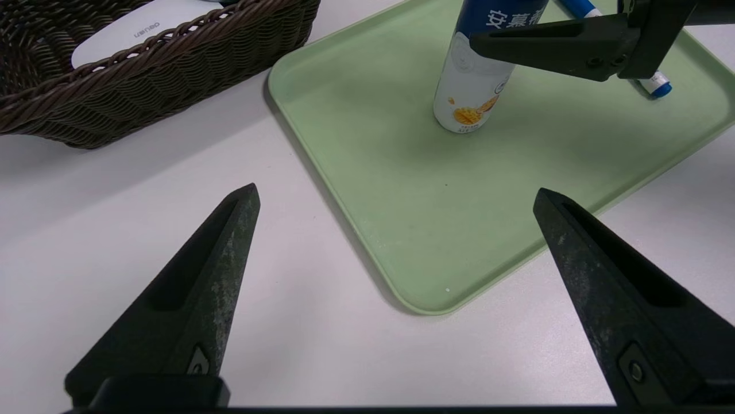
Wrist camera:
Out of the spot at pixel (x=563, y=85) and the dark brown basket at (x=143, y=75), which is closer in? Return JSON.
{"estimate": "dark brown basket at (x=143, y=75)"}
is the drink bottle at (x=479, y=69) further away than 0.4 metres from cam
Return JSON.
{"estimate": false}
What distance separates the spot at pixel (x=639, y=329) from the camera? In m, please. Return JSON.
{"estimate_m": 0.074}
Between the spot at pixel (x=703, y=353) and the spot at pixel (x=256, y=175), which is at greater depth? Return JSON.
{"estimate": "spot at pixel (x=256, y=175)"}
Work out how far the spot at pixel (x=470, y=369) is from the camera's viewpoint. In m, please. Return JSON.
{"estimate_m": 0.268}
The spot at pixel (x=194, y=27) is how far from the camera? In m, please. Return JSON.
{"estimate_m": 0.250}
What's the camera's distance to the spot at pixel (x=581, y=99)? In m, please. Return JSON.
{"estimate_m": 0.345}
